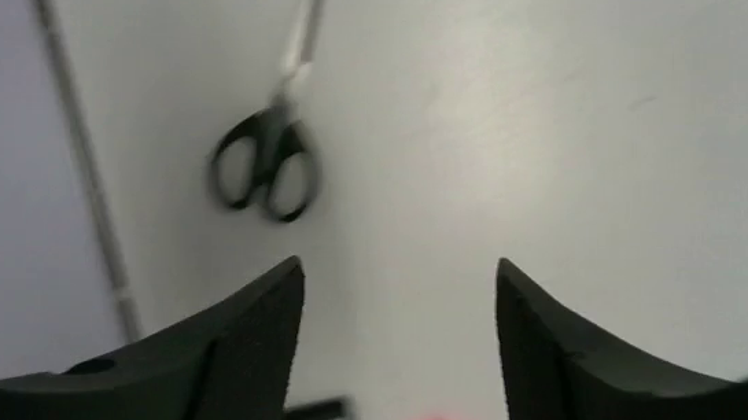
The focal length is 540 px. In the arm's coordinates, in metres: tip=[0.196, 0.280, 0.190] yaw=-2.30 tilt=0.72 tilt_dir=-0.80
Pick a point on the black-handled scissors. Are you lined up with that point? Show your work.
Black-handled scissors: at (279, 140)
Going straight down, the gripper lands at: (395, 185)
Offset right in the image ≈ -0.069 m
Offset up in the image ≈ 0.027 m
Image right, in the arm's axes = (cos(yaw), sin(yaw)) = (cos(-2.30), sin(-2.30)) = (-0.666, -0.746)
Image up, in the arm's axes = (-sin(yaw), cos(yaw)) = (0.746, -0.666)
Move = offset right × image right + offset up × image up = -0.069 × (-0.666, -0.746) + 0.027 × (0.746, -0.666) = (0.066, 0.033) m
Target = tip + move = (0.196, 0.280) + (0.066, 0.033) = (0.262, 0.313) m
Distance to move = √(0.066² + 0.033²) = 0.074 m
Lined up (within 0.02 m)? 0.074 ≥ 0.02, so no
